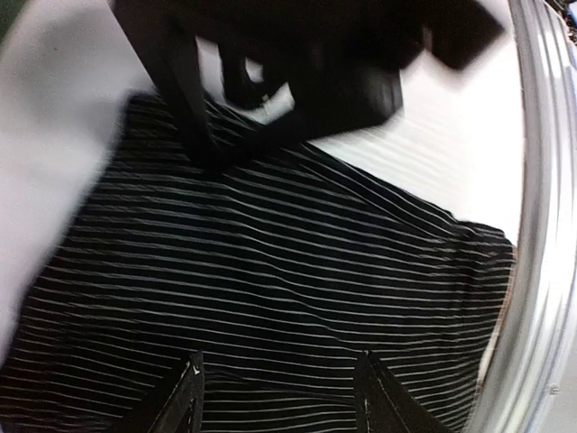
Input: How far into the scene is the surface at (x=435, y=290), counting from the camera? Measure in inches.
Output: 6.2in
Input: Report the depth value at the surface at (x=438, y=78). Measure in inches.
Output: 6.8in
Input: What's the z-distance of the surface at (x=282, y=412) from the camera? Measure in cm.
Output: 13.6cm
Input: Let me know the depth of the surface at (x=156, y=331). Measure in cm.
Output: 12.8cm
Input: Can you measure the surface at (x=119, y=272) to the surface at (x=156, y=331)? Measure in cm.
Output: 3.2cm
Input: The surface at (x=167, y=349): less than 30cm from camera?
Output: Yes
